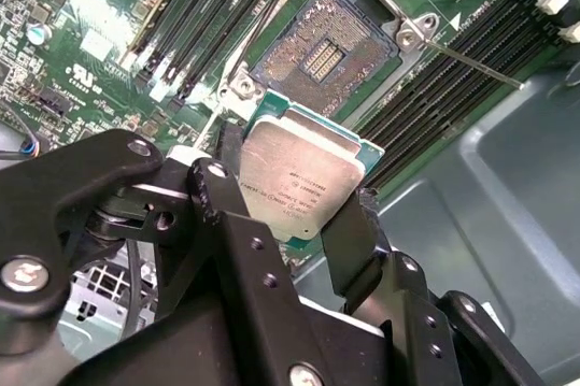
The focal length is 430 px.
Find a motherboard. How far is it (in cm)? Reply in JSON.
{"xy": [82, 65], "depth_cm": 22.3}
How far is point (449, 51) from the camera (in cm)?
21.3
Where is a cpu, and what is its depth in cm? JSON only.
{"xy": [298, 185], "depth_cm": 14.7}
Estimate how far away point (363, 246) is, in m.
0.13
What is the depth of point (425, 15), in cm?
20.5
